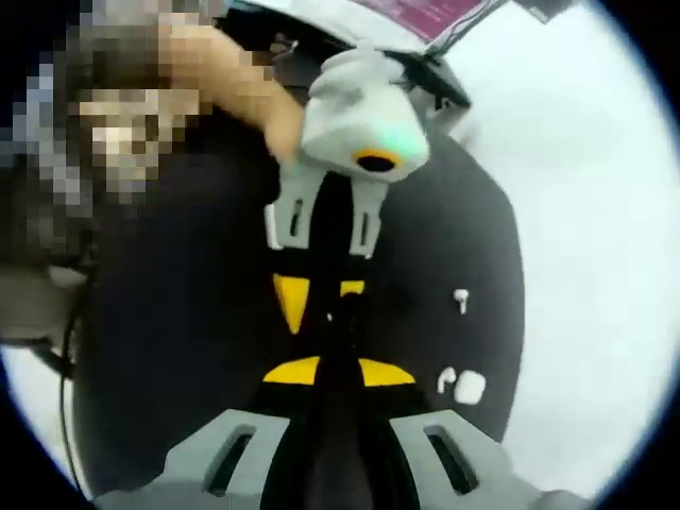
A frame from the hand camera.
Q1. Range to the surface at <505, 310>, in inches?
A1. 13.2 inches

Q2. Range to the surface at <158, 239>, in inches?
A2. 5.7 inches

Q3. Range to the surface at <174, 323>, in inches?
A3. 5.3 inches

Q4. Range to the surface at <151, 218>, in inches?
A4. 5.7 inches

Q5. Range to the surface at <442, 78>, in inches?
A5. 27.9 inches

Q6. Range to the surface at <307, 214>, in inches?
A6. 6.0 inches

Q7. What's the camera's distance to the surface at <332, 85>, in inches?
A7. 3.8 inches

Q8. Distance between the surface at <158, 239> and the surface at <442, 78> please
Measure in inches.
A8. 45.9 inches

